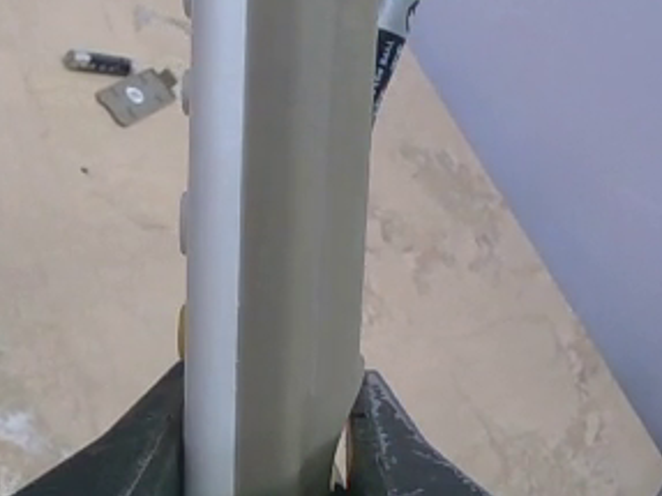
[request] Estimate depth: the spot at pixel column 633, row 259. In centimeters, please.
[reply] Looks like 77.7 cm.
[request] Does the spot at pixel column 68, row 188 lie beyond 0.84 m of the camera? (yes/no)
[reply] No.
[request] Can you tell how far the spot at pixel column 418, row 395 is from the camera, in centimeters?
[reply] Roughly 55.7 cm.
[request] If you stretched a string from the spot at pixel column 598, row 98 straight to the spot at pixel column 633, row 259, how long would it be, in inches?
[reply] 5.6 in or so.
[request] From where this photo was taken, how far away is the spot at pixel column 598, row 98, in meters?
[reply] 0.774 m, roughly.
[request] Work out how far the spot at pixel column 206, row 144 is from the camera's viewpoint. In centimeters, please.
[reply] 9.9 cm, roughly.
